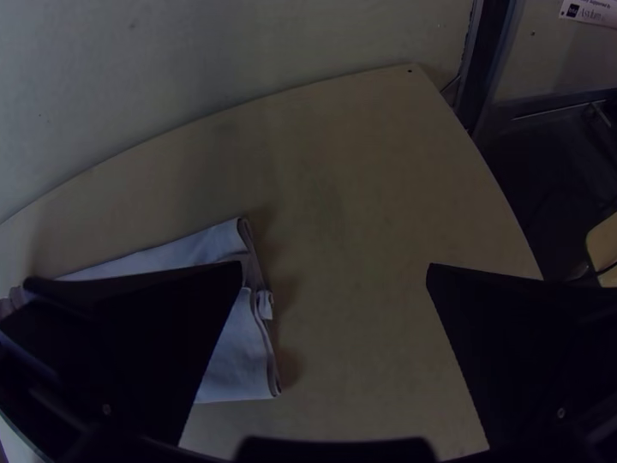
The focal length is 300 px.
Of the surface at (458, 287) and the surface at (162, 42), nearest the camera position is the surface at (458, 287).
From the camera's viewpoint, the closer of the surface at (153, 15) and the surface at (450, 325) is the surface at (450, 325).
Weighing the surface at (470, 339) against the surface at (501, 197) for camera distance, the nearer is the surface at (470, 339).
